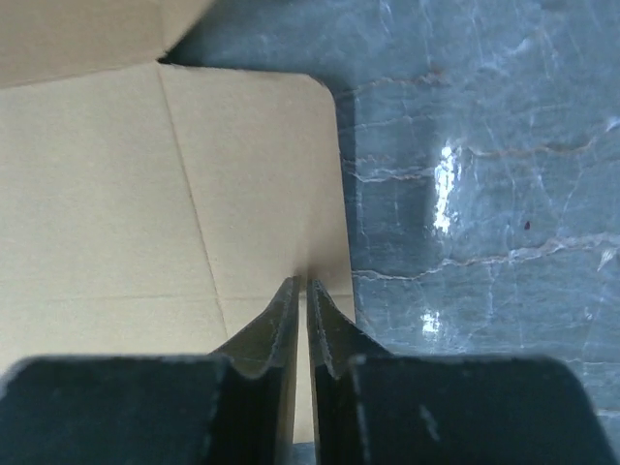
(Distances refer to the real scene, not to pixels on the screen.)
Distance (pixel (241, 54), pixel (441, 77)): 71 millimetres
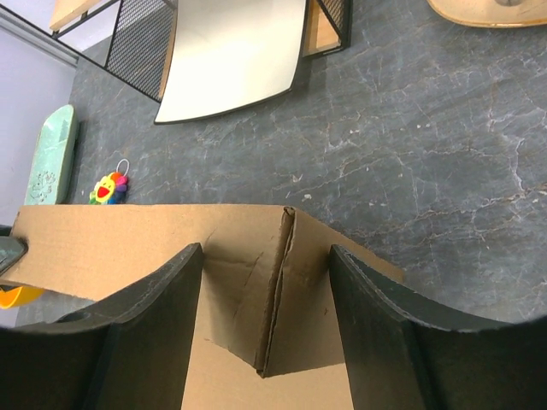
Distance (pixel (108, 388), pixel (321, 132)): 307 millimetres
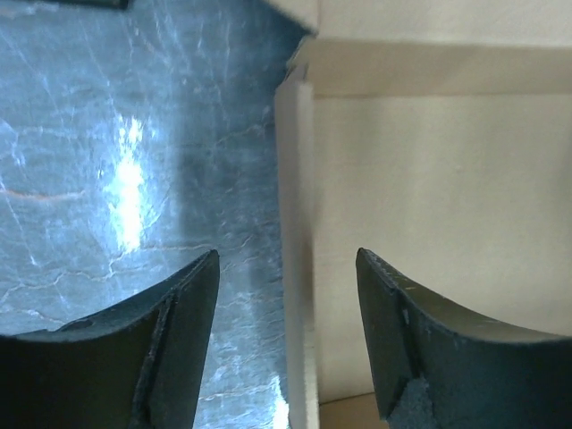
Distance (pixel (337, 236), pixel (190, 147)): 88 millimetres
